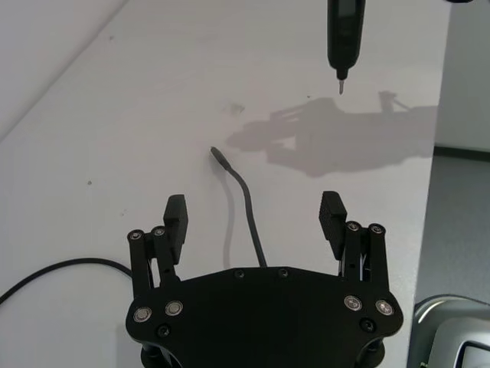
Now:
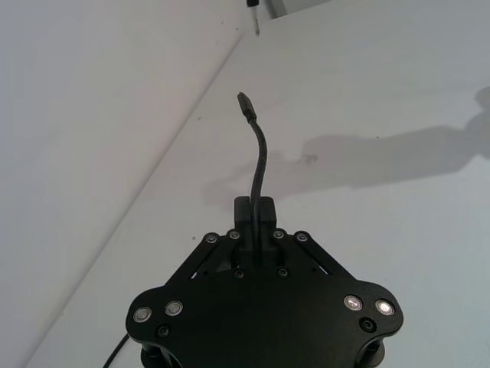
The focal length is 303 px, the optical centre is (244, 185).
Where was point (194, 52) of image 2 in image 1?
out of view
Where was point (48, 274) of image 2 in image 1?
out of view
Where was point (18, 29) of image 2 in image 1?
out of view
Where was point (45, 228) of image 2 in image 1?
out of view
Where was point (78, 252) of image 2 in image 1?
out of view
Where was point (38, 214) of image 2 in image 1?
out of view
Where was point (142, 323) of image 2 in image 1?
on the gripper
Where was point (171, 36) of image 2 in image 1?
out of view
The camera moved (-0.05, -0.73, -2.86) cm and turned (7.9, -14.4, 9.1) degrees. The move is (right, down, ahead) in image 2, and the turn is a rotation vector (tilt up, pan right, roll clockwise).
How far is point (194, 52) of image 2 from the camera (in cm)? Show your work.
In image 1: out of view, so can't triangulate
Estimated depth: about 62.0 cm
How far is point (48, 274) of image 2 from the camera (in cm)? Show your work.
In image 1: out of view, so can't triangulate
Estimated depth: about 38.1 cm
